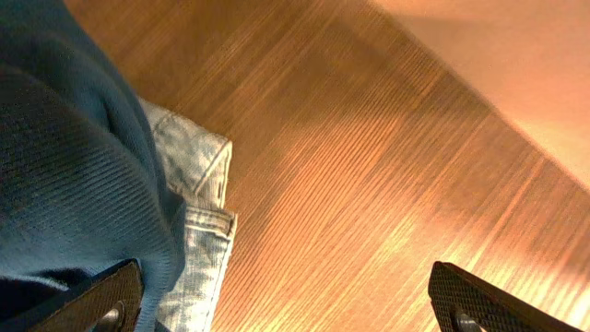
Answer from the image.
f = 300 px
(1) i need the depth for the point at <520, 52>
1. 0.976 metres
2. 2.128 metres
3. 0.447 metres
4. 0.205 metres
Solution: 4.
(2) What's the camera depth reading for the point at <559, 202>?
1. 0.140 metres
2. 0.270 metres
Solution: 2.
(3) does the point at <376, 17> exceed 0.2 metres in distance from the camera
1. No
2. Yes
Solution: 2.
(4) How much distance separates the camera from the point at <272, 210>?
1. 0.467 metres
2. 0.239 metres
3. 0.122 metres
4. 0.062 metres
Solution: 2.
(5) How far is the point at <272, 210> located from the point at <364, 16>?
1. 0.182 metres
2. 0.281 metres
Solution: 1.
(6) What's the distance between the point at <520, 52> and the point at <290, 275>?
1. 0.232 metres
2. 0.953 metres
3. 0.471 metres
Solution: 1.
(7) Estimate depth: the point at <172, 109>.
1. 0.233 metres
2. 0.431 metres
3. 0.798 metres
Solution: 1.
